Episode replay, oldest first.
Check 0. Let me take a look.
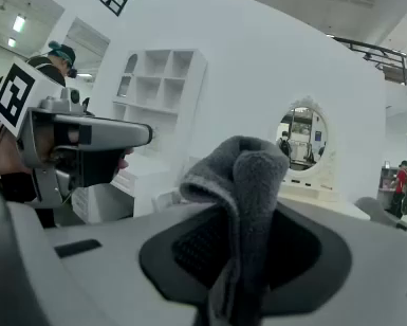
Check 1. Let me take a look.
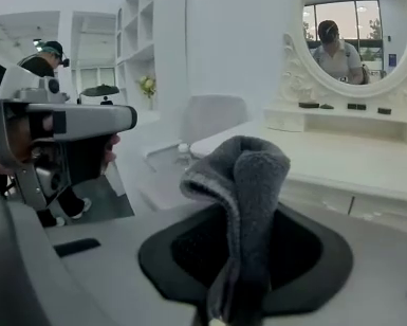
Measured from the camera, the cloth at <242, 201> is 0.09 metres away.
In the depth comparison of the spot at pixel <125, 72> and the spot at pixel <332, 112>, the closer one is the spot at pixel <332, 112>.
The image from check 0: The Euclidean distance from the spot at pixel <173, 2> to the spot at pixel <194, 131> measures 1.99 metres.
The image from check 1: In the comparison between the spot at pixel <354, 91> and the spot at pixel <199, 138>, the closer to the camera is the spot at pixel <354, 91>.
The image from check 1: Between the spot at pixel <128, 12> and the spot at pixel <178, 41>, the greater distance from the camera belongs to the spot at pixel <128, 12>.
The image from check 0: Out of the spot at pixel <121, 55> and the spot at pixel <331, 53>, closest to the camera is the spot at pixel <331, 53>.
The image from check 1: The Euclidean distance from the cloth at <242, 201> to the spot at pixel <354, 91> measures 0.64 metres.
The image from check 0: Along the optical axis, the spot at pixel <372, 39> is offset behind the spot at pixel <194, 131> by 0.36 metres.
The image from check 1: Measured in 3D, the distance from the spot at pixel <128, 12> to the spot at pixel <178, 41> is 0.86 metres.
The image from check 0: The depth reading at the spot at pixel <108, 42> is 2.25 metres.
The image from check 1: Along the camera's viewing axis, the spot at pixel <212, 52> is 0.82 metres out.
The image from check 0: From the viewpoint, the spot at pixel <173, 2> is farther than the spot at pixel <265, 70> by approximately 0.42 metres.
